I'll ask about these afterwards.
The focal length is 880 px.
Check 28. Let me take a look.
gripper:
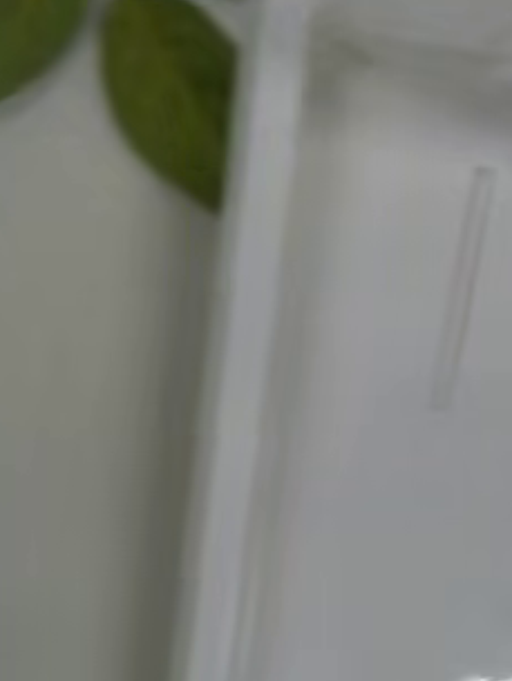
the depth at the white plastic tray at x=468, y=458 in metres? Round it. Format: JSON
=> {"estimate_m": 0.28}
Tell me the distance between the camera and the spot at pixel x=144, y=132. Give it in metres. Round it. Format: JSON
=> {"estimate_m": 0.27}
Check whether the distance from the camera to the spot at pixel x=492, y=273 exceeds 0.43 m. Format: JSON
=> {"estimate": false}
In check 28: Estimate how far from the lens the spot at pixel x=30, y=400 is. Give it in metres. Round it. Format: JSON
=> {"estimate_m": 0.28}
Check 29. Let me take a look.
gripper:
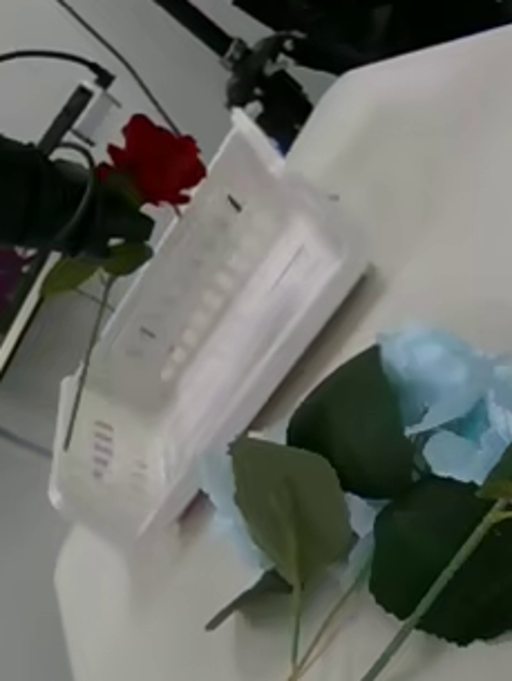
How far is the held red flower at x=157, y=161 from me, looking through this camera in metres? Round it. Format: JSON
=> {"estimate_m": 0.77}
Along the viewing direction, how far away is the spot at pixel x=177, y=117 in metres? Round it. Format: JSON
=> {"estimate_m": 2.37}
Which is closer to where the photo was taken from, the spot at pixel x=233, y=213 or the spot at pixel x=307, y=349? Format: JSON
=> {"estimate": "spot at pixel x=307, y=349"}
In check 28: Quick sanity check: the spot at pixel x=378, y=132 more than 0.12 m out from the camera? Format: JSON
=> {"estimate": true}
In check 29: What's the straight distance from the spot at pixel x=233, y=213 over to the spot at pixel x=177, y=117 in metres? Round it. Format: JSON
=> {"estimate_m": 1.51}
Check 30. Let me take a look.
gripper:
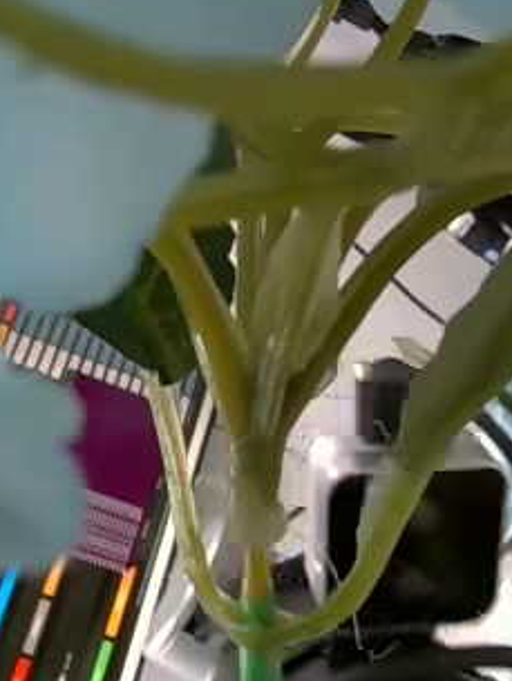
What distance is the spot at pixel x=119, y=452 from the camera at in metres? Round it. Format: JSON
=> {"estimate_m": 1.95}
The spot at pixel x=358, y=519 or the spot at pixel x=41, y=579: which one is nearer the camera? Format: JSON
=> {"estimate": "spot at pixel x=358, y=519"}
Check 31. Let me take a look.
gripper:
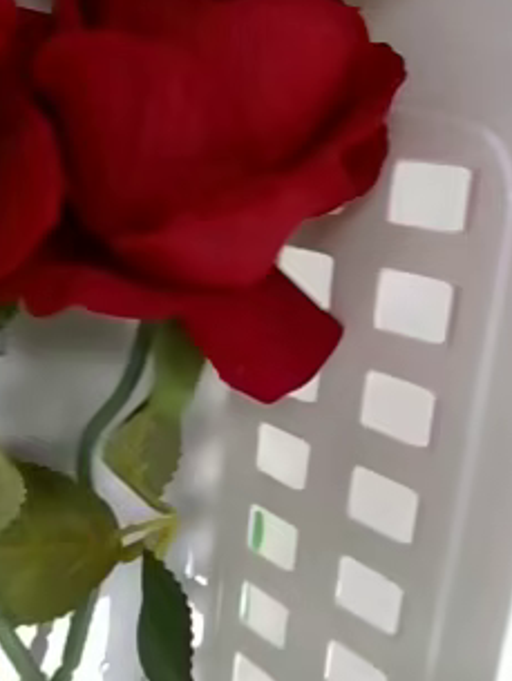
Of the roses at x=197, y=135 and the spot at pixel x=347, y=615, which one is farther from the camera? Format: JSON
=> {"estimate": "spot at pixel x=347, y=615"}
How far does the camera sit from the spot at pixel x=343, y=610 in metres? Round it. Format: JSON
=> {"estimate_m": 0.22}
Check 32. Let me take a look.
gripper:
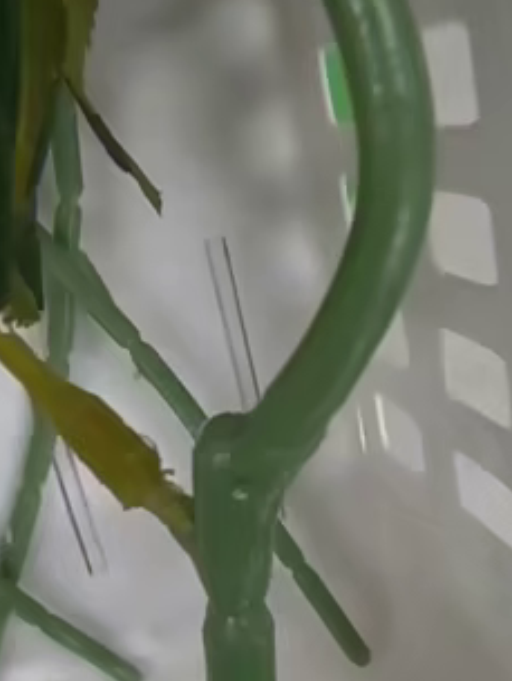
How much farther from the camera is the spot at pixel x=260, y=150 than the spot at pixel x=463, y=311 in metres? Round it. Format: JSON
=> {"estimate_m": 0.05}
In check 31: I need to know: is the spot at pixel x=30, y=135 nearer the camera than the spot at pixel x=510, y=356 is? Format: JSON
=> {"estimate": true}
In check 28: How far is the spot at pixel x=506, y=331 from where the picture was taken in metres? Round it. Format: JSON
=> {"estimate_m": 0.28}
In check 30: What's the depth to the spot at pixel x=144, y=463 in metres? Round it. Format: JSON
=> {"estimate_m": 1.96}
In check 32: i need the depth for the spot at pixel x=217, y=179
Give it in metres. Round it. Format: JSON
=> {"estimate_m": 0.19}
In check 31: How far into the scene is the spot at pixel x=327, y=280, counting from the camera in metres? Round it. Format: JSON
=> {"estimate_m": 0.22}
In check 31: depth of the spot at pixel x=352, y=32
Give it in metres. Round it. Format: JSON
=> {"estimate_m": 0.16}
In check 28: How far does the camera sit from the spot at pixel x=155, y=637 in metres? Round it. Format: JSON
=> {"estimate_m": 0.30}
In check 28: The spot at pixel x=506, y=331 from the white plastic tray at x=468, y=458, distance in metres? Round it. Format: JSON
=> {"estimate_m": 0.04}
